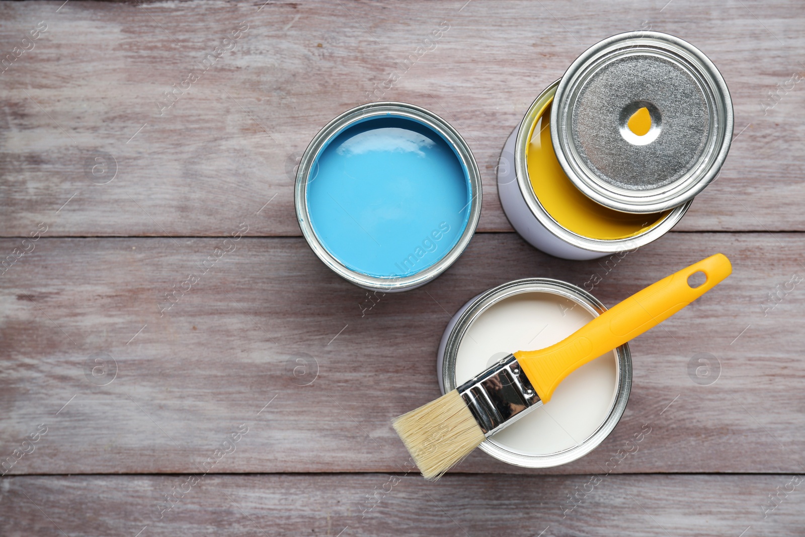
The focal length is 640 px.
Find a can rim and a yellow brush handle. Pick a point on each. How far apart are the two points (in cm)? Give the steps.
Can rim: pixel (371, 114), depth ≈ 35.8 cm
Yellow brush handle: pixel (619, 324), depth ≈ 34.0 cm
Difference in the image plane ≈ 17.5 cm
Depth difference = 35.8 - 34.0 = 1.8 cm
Straight-line distance = √(difference in the image plane² + depth difference²) = √(17.5² + 1.8²) = 17.6 cm
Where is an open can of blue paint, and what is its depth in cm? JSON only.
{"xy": [387, 196], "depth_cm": 35.6}
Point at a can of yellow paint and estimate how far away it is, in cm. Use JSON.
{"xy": [617, 146], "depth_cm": 32.8}
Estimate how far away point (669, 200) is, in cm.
32.9
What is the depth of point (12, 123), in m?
0.414
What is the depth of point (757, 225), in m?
0.414
